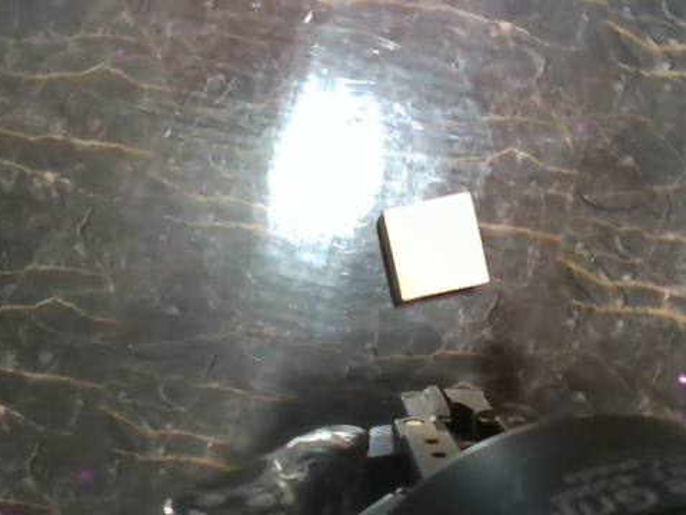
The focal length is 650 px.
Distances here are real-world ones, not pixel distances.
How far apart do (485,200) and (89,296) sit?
25.3 cm

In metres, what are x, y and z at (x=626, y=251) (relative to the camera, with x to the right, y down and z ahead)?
(0.176, -0.004, 0.406)

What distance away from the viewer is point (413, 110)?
40.4 cm

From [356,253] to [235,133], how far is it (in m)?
0.106

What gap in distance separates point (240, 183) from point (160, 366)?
0.124 metres

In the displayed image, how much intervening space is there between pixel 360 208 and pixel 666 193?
0.190m

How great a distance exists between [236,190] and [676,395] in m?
0.301

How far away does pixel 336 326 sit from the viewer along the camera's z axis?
402mm

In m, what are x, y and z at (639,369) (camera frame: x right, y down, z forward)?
(0.184, 0.070, 0.406)

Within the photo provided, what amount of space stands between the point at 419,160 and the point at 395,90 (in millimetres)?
46

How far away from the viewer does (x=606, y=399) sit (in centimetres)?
40.5

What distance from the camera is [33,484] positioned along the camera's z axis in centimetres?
39.6

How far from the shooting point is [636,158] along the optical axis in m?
0.407

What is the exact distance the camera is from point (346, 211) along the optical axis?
1.323 feet

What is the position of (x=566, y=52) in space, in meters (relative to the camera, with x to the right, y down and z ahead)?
(0.138, -0.127, 0.406)

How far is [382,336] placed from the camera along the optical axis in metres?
0.403

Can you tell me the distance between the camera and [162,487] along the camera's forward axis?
0.398 metres

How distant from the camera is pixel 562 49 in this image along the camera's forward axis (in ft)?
1.331
